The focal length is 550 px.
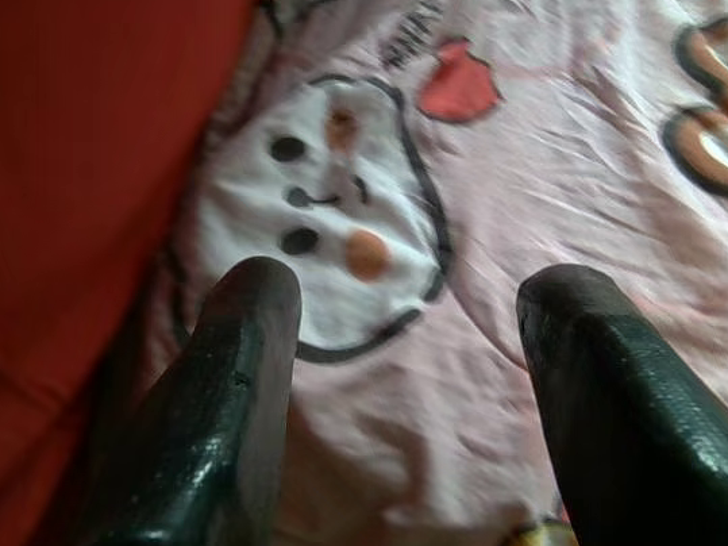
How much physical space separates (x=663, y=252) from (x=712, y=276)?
1.05 inches

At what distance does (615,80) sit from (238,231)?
0.886 feet

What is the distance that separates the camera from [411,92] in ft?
1.121

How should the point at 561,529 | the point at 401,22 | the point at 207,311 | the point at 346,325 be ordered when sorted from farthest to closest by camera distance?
1. the point at 401,22
2. the point at 346,325
3. the point at 561,529
4. the point at 207,311

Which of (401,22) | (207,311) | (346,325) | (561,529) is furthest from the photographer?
(401,22)

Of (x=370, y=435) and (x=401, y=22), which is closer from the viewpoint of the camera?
(x=370, y=435)

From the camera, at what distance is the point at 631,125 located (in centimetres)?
34.8

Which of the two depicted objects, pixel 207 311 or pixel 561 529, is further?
pixel 561 529

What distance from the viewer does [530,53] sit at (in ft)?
1.209

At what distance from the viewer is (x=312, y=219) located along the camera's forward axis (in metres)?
0.308

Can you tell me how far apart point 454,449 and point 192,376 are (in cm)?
21.4

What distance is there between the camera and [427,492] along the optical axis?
253mm

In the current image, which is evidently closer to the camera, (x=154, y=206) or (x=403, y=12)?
(x=154, y=206)

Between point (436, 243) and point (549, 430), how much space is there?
0.220 meters

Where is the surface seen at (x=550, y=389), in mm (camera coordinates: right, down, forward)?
(30, 19, 90)

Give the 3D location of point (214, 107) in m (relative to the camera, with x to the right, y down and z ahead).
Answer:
(-0.104, -0.114, 0.374)

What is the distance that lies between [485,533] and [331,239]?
0.164m

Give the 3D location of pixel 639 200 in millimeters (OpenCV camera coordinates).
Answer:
(162, -43, 319)

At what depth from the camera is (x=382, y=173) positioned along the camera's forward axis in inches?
12.65

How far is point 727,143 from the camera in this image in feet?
1.121

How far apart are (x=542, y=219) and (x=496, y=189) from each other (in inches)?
1.25

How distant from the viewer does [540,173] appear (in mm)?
329

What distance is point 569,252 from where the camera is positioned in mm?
305
